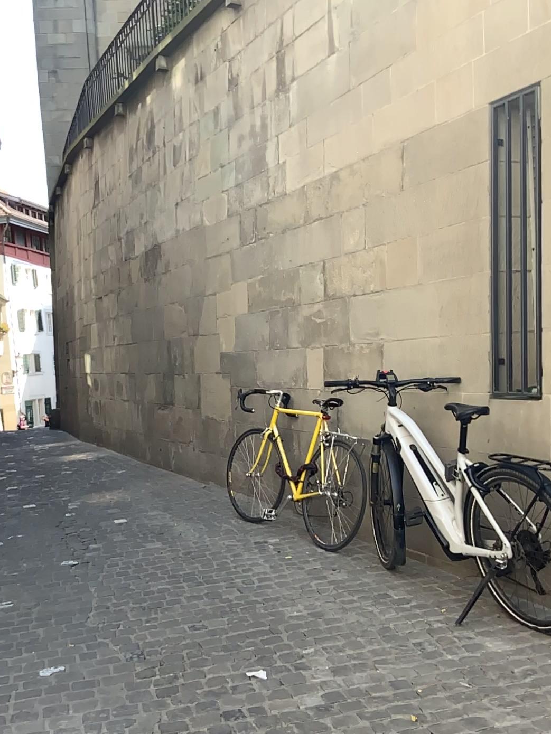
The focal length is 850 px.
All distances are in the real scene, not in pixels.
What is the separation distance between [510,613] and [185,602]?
160 centimetres

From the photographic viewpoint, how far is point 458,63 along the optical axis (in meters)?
4.35

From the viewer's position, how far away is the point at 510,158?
4.14 metres

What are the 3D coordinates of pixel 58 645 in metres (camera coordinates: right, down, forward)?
(-0.97, 1.25, 3.73)

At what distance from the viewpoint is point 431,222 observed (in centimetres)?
461

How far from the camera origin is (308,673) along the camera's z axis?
3249 millimetres

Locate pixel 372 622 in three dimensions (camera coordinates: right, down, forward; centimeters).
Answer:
(43, 114, 378)

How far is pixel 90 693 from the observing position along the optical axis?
3.19m

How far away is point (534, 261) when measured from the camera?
3.97 metres

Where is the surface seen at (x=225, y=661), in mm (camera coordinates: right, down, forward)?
(-205, 1206, 3426)

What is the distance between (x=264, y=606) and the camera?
411 centimetres

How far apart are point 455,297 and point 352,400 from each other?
0.90m

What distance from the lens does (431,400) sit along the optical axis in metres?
4.59

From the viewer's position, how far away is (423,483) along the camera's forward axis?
4160mm
